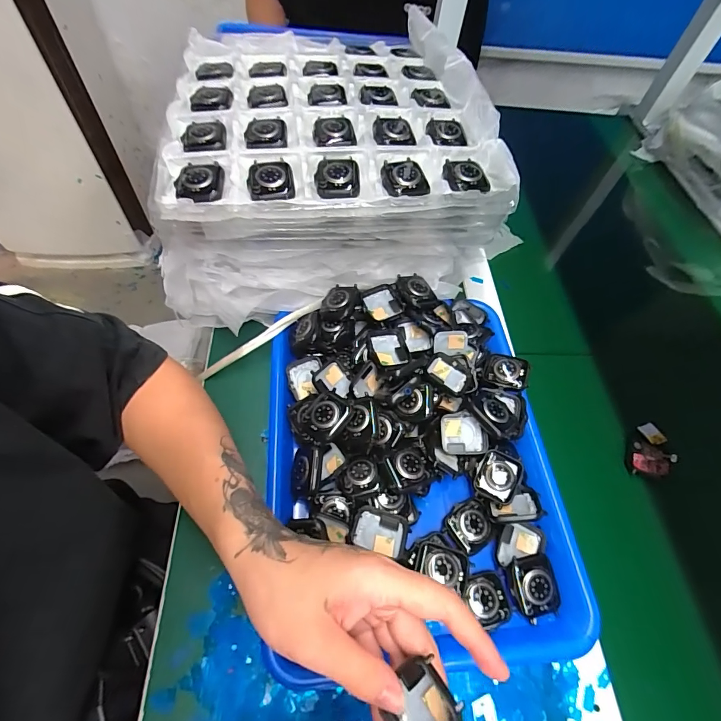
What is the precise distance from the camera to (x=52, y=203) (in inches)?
47.64

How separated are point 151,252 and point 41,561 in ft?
4.547

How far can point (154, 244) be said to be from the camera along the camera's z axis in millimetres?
1412

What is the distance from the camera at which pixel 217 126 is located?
371mm

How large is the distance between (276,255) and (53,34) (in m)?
1.108

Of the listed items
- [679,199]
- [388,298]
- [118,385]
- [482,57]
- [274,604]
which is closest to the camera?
[274,604]

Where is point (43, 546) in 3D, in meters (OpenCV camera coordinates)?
(-0.213, 0.125, 0.259)

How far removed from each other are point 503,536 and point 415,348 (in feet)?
0.615

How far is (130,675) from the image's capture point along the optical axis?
0.994 ft

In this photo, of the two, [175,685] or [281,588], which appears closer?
[281,588]

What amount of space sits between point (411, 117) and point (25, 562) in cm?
48.1

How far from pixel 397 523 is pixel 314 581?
0.121 meters

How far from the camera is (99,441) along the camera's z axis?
30.3 cm

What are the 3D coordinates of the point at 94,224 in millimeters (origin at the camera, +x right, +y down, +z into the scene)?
(-867, -445, 1262)

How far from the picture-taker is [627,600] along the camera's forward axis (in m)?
0.446

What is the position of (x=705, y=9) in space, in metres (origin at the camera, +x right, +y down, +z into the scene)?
(0.530, -0.539, 0.599)

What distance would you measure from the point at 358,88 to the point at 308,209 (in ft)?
0.652

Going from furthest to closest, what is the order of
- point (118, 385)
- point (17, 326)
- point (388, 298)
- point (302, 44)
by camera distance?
1. point (302, 44)
2. point (388, 298)
3. point (118, 385)
4. point (17, 326)

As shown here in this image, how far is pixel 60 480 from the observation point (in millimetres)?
269

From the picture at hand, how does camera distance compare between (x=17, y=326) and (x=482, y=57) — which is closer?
(x=17, y=326)

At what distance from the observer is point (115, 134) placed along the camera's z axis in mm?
1151

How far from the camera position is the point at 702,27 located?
23.98 inches

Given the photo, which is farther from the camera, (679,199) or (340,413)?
(679,199)
